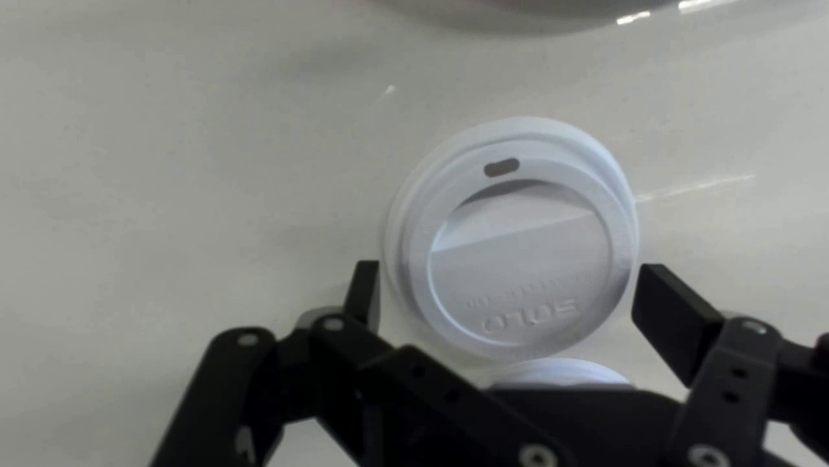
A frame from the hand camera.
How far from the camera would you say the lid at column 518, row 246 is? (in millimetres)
164mm
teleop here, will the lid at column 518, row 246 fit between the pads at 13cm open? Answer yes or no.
Yes
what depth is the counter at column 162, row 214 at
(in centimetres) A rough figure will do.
17cm
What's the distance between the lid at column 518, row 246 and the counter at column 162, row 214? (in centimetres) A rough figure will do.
13cm
